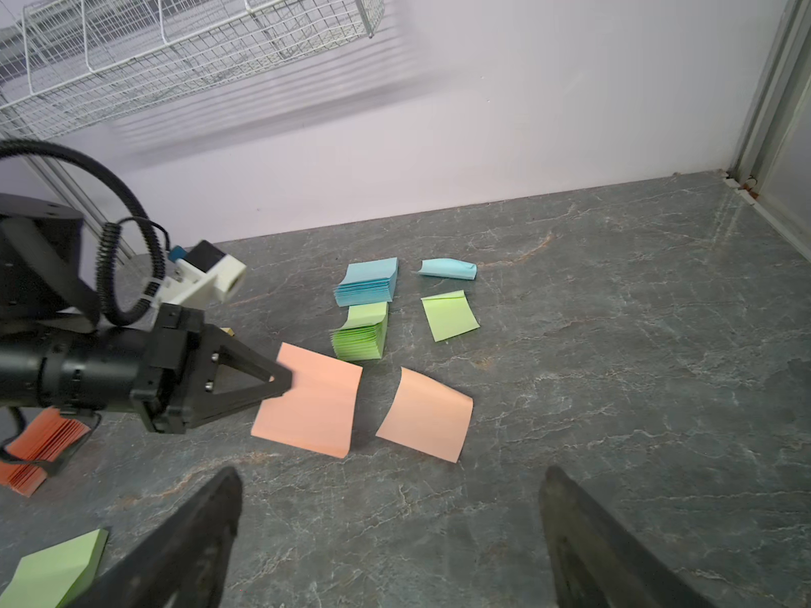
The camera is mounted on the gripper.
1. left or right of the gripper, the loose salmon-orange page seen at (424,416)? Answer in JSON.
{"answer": "right"}
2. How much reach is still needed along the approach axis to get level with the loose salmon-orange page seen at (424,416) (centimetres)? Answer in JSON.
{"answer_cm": 17.5}
